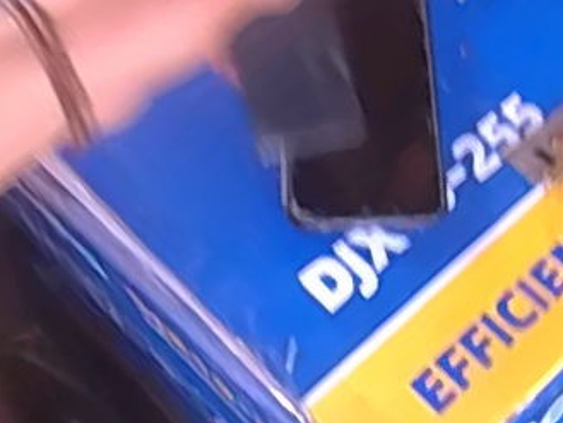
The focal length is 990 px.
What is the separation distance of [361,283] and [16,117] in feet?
0.56

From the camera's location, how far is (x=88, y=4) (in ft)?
1.20

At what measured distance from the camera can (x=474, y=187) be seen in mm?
474

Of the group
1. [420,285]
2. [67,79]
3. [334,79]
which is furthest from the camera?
[420,285]

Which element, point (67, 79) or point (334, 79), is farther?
point (334, 79)

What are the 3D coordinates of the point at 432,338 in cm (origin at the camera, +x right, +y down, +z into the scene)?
(6.7, 5.6, 43.3)

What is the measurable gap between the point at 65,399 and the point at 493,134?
43.8cm

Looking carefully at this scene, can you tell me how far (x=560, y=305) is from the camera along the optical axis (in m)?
0.44

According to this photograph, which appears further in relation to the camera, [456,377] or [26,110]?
[456,377]

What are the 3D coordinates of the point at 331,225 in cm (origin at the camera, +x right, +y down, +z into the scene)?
(2.3, 0.6, 46.3)

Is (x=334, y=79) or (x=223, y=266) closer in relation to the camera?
(x=334, y=79)

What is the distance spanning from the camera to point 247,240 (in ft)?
1.53

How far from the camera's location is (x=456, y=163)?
0.48m

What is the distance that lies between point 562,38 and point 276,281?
0.21m

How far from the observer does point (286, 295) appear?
1.475 ft

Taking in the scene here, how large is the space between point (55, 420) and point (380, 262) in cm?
40.8

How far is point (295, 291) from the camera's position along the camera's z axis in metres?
0.45

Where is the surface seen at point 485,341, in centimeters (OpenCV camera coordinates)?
(9.0, 5.8, 43.2)

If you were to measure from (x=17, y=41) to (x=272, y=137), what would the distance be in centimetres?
10.7

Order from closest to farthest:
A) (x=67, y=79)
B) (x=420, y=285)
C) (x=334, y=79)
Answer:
(x=67, y=79) → (x=334, y=79) → (x=420, y=285)

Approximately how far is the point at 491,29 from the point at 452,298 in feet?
0.54

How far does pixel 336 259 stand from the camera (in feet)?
1.50

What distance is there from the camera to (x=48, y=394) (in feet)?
2.54
